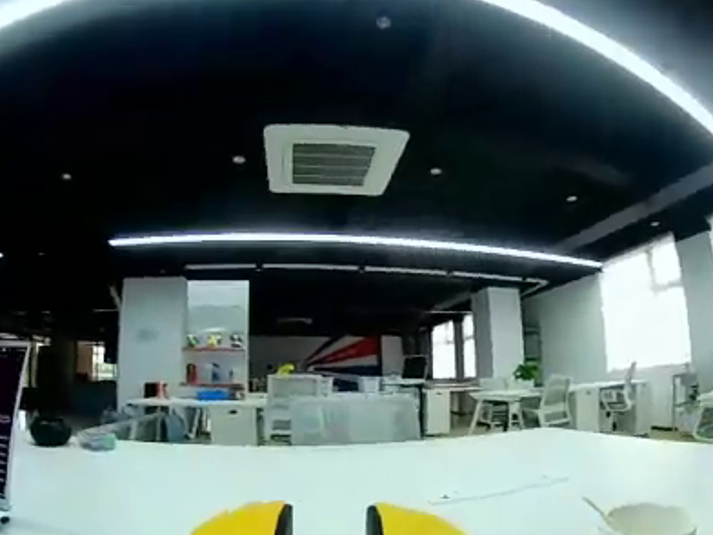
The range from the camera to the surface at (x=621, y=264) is 4.78 meters.
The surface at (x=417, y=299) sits 5.90 meters from the camera.
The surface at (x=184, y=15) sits 1.52 meters from the camera.
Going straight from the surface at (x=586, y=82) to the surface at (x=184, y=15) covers 2.37 meters.
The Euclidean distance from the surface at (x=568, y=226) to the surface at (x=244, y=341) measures 4.01 meters.
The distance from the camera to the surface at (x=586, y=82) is 1.98 meters.
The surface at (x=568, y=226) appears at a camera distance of 4.13 meters.
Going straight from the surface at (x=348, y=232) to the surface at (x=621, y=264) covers 4.09 meters.
